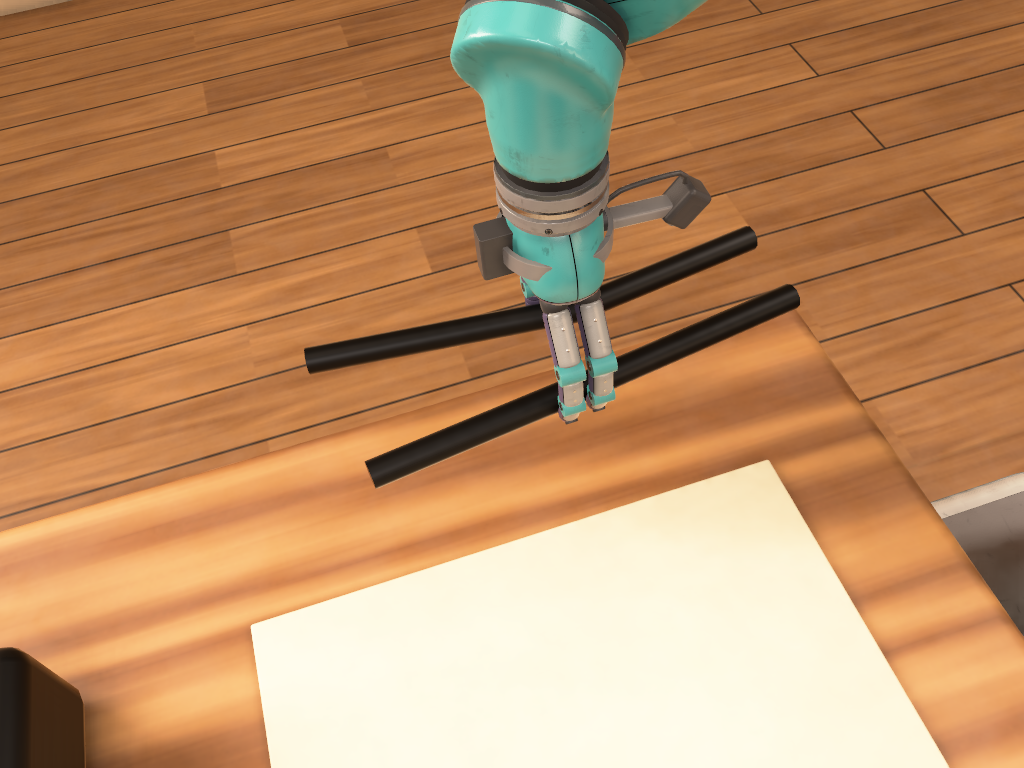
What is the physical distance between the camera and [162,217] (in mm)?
1924

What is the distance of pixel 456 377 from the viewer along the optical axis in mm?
1613

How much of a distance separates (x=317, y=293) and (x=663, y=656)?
53.31 inches

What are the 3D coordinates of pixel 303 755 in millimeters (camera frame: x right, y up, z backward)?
(-120, -214, -517)

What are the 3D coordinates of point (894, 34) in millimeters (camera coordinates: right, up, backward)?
(914, 835, -2143)

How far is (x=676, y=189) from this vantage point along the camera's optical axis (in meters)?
0.500

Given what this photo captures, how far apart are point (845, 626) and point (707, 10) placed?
2049mm

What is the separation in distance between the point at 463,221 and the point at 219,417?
633 millimetres

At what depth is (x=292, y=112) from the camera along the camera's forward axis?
211.5 cm

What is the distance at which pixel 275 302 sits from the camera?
1.753 meters

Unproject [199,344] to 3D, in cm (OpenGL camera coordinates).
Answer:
(-59.3, 7.5, -170.0)

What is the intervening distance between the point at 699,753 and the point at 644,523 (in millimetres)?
146

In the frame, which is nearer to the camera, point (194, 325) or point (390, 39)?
point (194, 325)

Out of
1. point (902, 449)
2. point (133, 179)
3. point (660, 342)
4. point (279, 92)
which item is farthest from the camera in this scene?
point (279, 92)

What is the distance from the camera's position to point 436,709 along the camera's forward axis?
528 mm

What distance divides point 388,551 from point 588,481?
0.143m

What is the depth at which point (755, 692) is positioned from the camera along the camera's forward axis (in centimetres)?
52.1

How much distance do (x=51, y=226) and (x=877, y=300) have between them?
1699 millimetres

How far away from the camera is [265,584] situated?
58.7 centimetres

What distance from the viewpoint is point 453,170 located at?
1953mm

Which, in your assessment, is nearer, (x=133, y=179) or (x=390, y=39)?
(x=133, y=179)

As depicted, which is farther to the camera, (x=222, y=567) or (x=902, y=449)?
(x=902, y=449)

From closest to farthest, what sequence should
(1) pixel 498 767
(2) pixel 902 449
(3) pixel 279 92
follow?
(1) pixel 498 767 < (2) pixel 902 449 < (3) pixel 279 92
